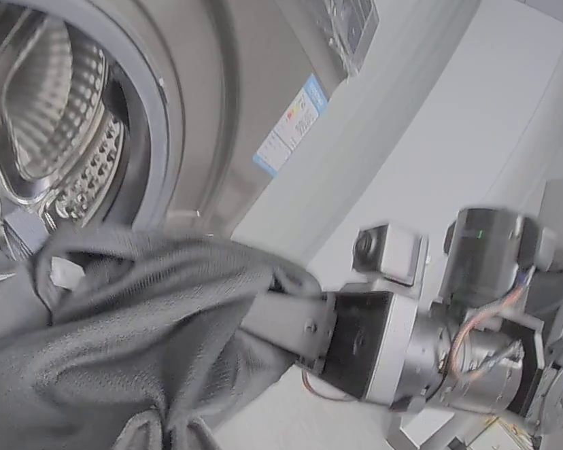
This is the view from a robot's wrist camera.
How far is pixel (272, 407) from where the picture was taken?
That's 1.190 meters.

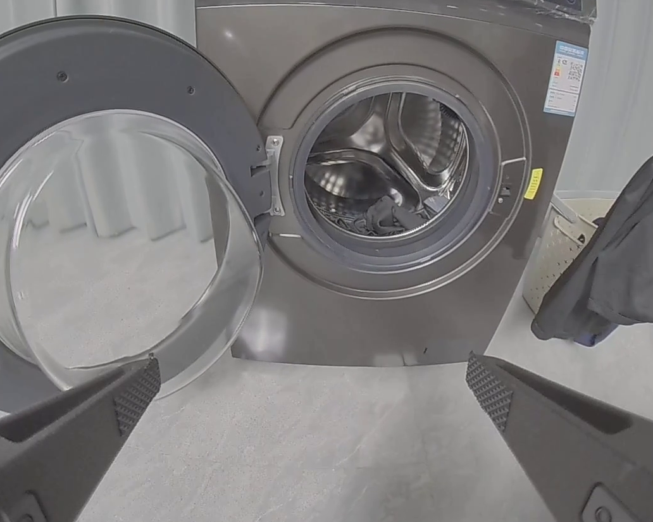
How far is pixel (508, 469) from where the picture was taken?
That's 0.575 meters.

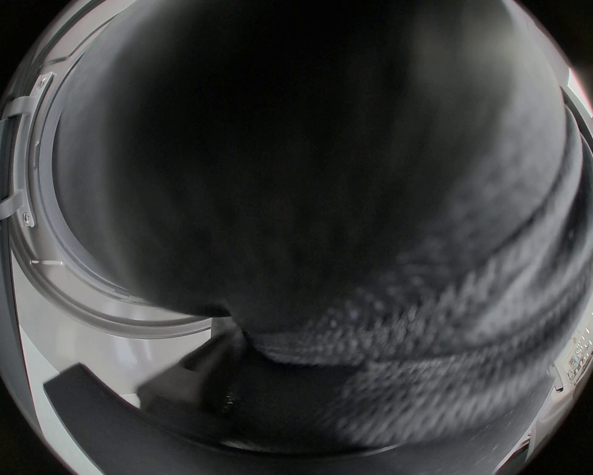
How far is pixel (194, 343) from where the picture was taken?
That's 0.212 meters.

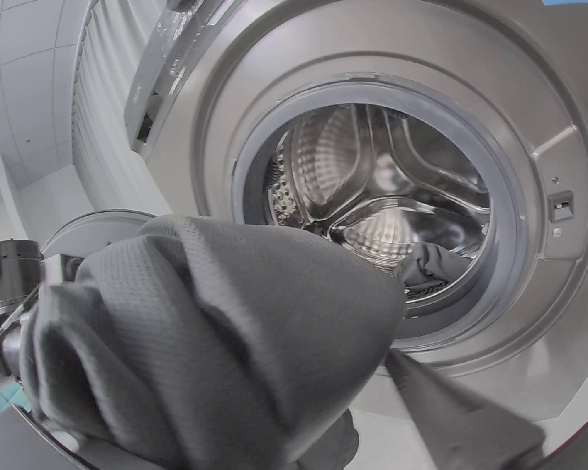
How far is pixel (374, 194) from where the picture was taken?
That's 0.463 meters.

